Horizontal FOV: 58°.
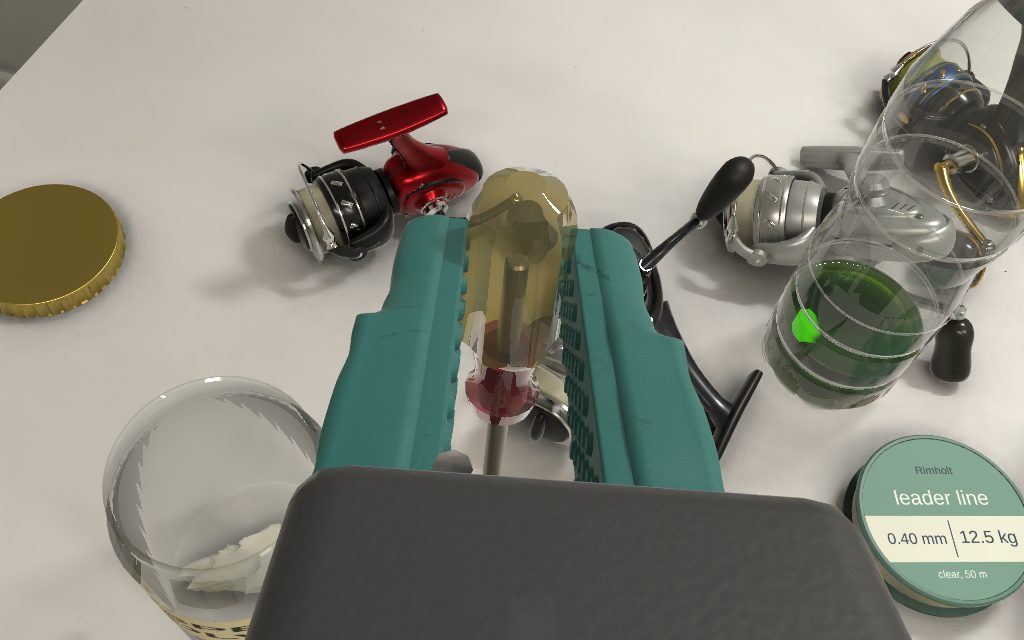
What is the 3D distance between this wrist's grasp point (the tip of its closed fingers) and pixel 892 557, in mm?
348

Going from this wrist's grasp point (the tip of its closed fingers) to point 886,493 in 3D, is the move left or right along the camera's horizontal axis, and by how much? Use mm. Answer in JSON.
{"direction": "right", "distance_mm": 184}

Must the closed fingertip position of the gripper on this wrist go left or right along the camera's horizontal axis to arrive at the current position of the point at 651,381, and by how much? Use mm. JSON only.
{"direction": "right", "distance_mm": 17}

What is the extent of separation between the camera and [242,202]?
556 millimetres

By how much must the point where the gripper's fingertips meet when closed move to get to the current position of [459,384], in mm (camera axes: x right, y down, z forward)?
(-29, 45, 331)

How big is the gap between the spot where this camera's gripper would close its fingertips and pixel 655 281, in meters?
0.335

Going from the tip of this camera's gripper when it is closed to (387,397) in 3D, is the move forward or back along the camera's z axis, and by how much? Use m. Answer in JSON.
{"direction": "back", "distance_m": 0.057}

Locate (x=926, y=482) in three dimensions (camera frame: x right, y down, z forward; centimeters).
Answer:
(20.6, 8.1, 46.2)

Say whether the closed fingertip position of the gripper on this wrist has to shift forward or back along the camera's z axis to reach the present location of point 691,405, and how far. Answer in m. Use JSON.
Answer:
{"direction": "back", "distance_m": 0.052}

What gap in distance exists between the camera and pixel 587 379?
0.406ft

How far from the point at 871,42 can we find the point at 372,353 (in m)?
0.646

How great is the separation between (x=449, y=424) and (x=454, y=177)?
427 mm

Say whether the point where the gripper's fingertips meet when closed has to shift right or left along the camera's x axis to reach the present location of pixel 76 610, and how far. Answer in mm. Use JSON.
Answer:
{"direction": "left", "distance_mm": 200}

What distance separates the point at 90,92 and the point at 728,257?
41.5 cm

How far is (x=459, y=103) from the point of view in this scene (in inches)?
24.02

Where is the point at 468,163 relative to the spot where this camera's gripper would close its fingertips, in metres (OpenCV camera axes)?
(-0.026, -0.081, 0.375)

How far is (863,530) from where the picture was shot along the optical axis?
44.7cm

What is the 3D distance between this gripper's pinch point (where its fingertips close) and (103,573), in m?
0.352

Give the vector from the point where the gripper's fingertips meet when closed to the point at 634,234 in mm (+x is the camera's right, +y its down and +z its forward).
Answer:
(66, -36, 336)

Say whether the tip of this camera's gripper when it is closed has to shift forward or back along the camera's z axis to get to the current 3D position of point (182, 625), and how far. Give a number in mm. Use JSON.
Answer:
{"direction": "forward", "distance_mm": 207}
